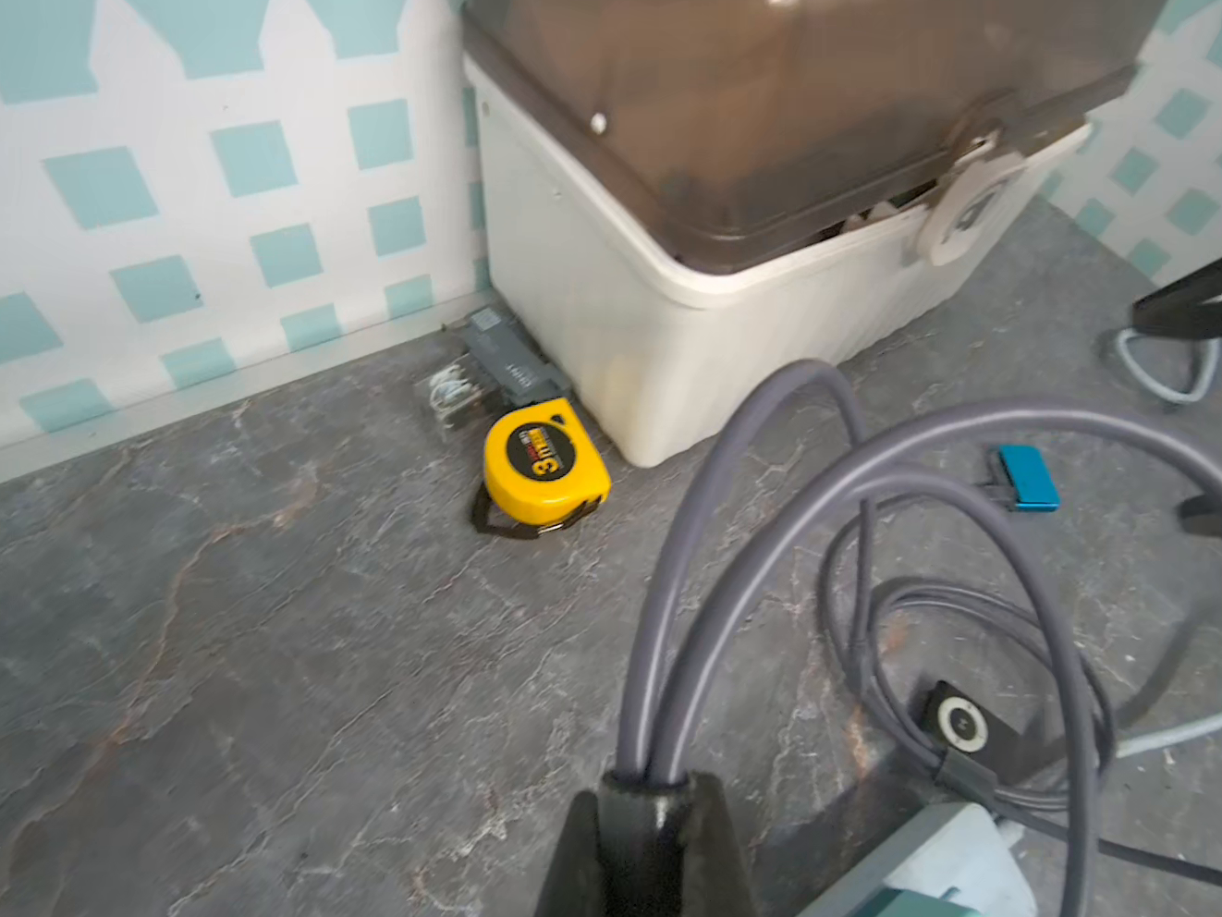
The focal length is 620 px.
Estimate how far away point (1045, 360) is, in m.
0.46
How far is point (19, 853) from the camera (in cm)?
21.3
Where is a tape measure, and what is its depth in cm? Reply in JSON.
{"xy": [546, 481], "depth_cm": 29.7}
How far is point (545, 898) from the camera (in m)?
0.07
